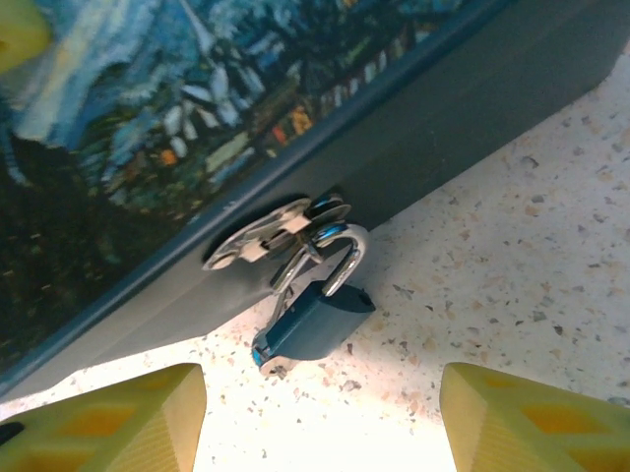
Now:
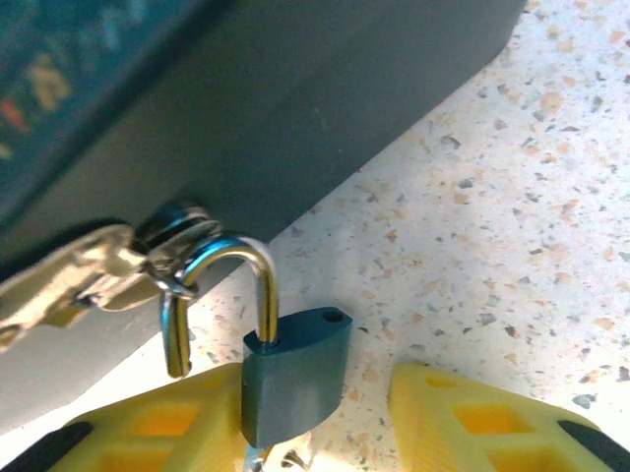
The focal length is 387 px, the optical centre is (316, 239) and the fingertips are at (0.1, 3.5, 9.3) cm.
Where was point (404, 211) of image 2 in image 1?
[479, 216]
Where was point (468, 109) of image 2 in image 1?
[551, 135]
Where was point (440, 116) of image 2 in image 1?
[524, 139]
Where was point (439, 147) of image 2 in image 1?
[519, 165]
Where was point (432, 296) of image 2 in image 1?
[492, 289]
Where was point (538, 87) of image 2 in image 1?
[621, 121]
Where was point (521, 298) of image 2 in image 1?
[573, 303]
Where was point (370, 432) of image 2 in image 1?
[422, 392]
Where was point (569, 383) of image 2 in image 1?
[607, 384]
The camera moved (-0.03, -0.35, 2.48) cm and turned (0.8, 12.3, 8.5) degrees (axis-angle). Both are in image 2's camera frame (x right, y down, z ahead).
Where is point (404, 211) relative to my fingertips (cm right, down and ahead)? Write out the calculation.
Same point in image 1: (479, 216)
Lens distortion: small
Corrected for the turn = (479, 216) rotated by (-0.8, -12.3, -8.5) degrees = (384, 206)
Shift in x = 384 - 404 = -20 px
Pixels from centre = 384 - 316 = 68 px
Depth = (focal length × move right - pixels from centre × move ahead) / shift = (387 × (-0.03) - 68 × 2.48) / (-20) = (-11.61 - 168.64) / (-20) = -180.25 / (-20) = 9.0 cm
Right of the camera = (x - centre x) × depth / focal length = (404 - 316) × 9.0 / 387 = 2.0 cm
Down from the camera = (y - centre y) × depth / focal length = (211 - 239) × 9.0 / 387 = -0.7 cm
Offset = (right, down, depth) - fingertips = (2.0, -0.7, 9.0) - (0.1, 3.5, 9.3) = (1.9, -4.2, -0.3) cm
If I closed now, would that point be between the fingertips? no
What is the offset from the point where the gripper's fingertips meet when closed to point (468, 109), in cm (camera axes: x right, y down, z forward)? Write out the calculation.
Same point in image 1: (551, 135)
Lens distortion: small
Corrected for the turn = (551, 135) rotated by (-0.8, -12.3, -8.5) degrees = (433, 126)
Shift in x = 433 - 468 = -35 px
Pixels from centre = 433 - 316 = 117 px
Depth = (focal length × move right - pixels from centre × move ahead) / shift = (387 × (-0.03) - 117 × 2.48) / (-35) = (-11.61 - 290.16) / (-35) = -301.77 / (-35) = 8.6 cm
Right of the camera = (x - centre x) × depth / focal length = (468 - 316) × 8.6 / 387 = 3.4 cm
Down from the camera = (y - centre y) × depth / focal length = (109 - 239) × 8.6 / 387 = -2.9 cm
Offset = (right, down, depth) - fingertips = (3.4, -2.9, 8.6) - (0.1, 3.5, 9.3) = (3.3, -6.4, -0.7) cm
If I closed now, would that point be between the fingertips? no
